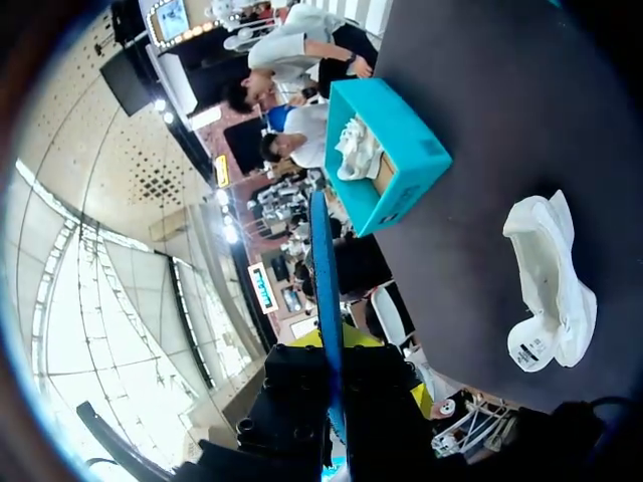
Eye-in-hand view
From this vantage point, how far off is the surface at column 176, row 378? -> 3.19 m
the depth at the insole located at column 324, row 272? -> 0.09 m
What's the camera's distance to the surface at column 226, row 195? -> 5.98 m
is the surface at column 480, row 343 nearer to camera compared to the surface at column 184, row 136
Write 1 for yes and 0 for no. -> 1
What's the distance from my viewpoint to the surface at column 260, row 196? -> 4.17 m
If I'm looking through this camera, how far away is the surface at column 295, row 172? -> 5.02 m
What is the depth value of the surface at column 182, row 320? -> 4.48 m
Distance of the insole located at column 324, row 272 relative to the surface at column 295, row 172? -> 5.38 m
